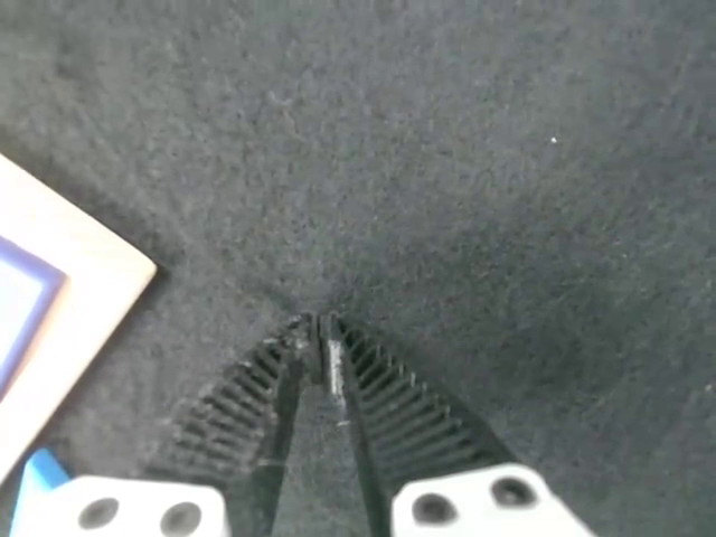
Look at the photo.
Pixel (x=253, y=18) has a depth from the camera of 11 centimeters.
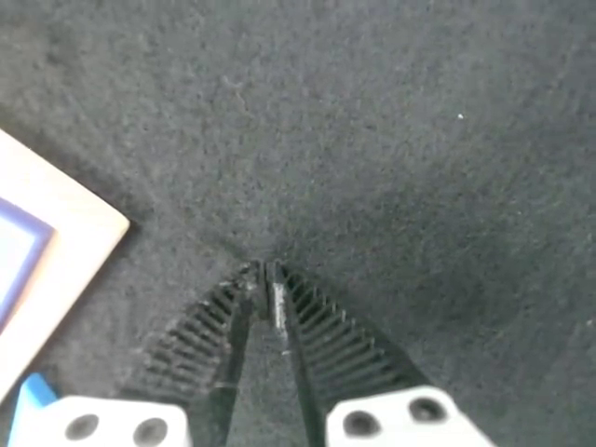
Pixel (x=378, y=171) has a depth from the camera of 12 centimeters.
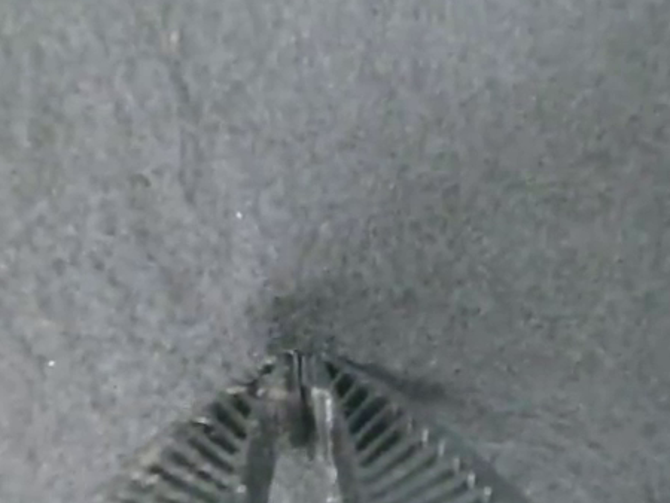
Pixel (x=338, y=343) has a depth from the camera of 13 centimeters.
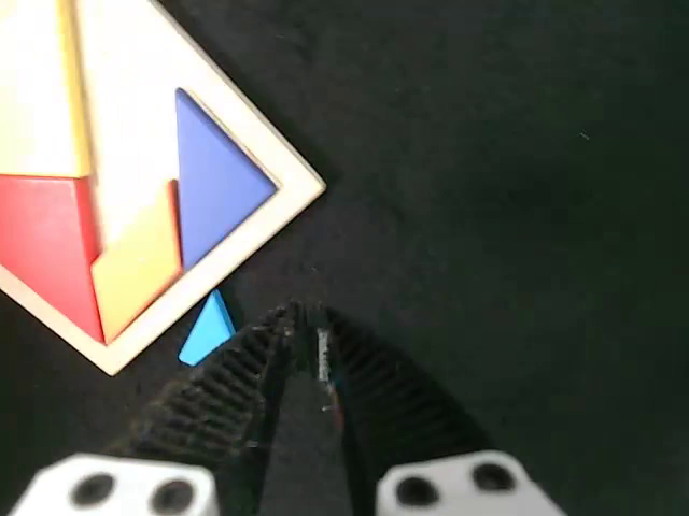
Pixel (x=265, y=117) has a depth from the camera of 17 centimeters.
